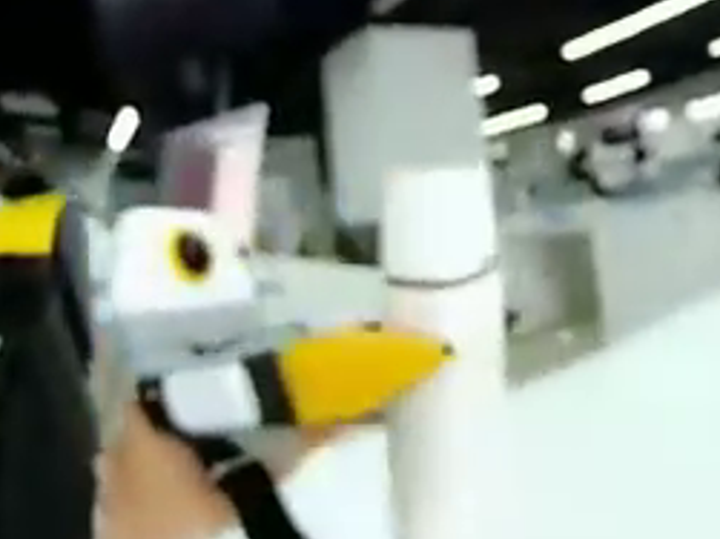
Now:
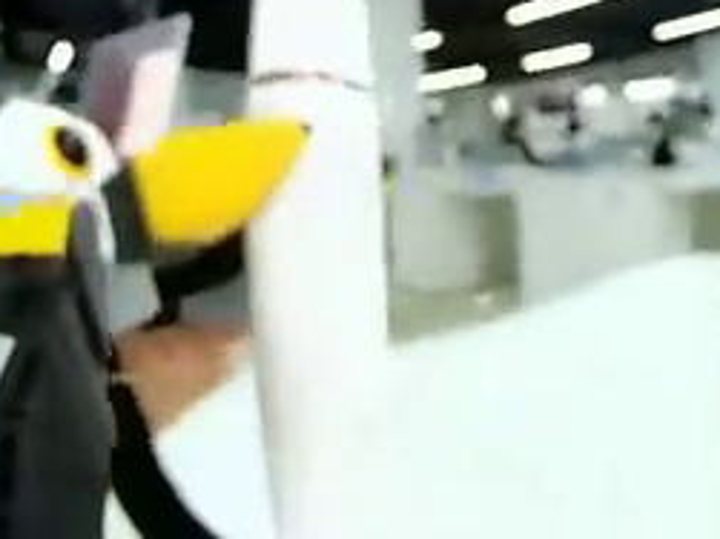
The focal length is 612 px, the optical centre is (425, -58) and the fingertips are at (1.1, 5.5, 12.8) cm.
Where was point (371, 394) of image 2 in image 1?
[483, 454]
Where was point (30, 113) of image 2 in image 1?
[142, 219]
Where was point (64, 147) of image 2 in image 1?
[186, 254]
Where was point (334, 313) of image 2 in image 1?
[453, 399]
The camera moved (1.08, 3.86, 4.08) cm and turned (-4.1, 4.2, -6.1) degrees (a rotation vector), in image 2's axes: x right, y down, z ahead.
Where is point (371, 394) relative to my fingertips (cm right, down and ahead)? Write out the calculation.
Same point in image 1: (483, 454)
Lens distortion: too large to triangulate
Depth ≈ 13.8 cm
Right of the camera ≈ -1.5 cm
Down from the camera ≈ 12.8 cm
Offset = (right, down, depth) - fingertips = (-1.5, 12.8, 13.8) - (1.1, 5.5, 12.8) = (-2.6, 7.3, 1.0) cm
Between the fingers? no
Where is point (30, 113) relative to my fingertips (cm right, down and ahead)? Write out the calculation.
Same point in image 1: (142, 219)
Lens distortion: too large to triangulate
Depth ≈ 21.8 cm
Right of the camera ≈ -17.2 cm
Down from the camera ≈ 7.5 cm
Offset = (right, down, depth) - fingertips = (-17.2, 7.5, 21.8) - (1.1, 5.5, 12.8) = (-18.3, 2.0, 9.0) cm
Between the fingers? no
